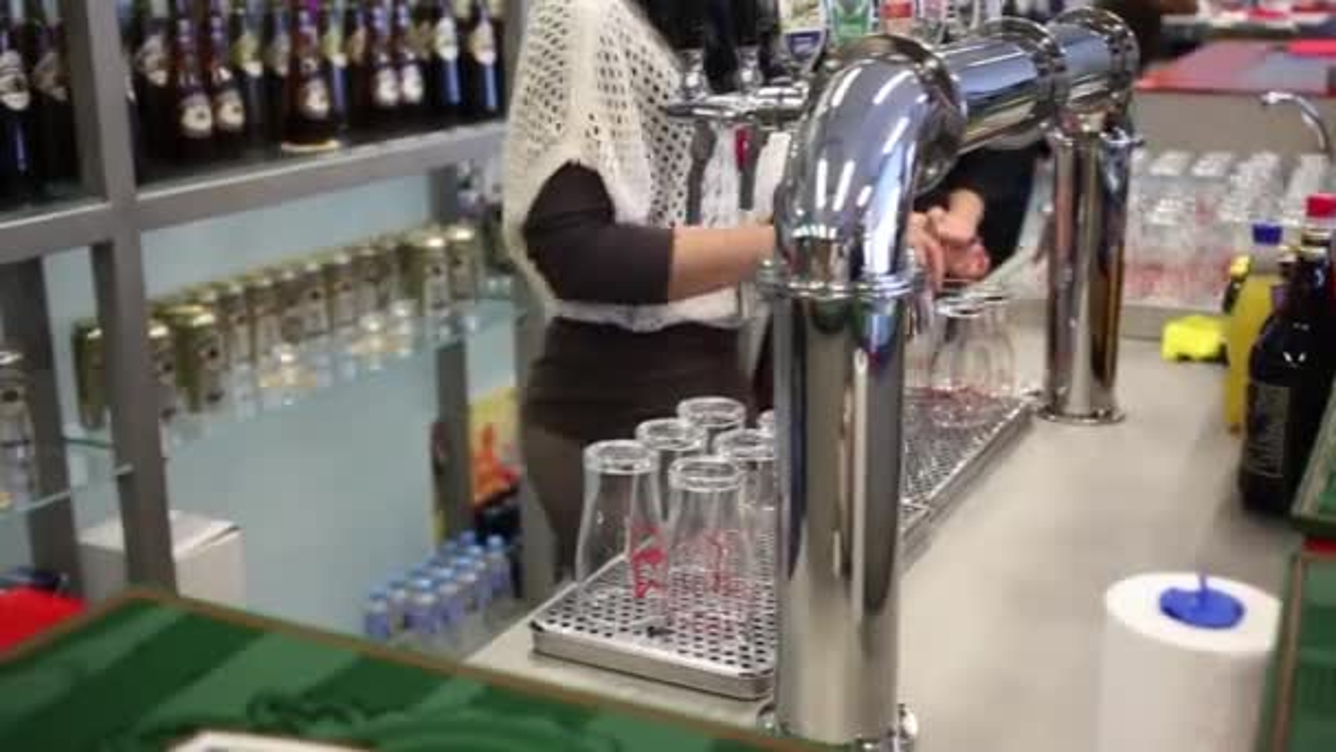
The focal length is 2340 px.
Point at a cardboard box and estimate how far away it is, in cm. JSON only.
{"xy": [190, 553], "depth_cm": 340.3}
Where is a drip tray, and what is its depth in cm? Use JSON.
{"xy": [759, 654], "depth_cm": 207.8}
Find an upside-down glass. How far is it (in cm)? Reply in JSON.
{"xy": [622, 539], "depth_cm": 219.9}
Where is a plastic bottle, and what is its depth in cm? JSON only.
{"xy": [1251, 315], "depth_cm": 260.8}
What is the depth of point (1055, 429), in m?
2.690
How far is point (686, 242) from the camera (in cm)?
273.9
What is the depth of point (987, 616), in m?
2.205
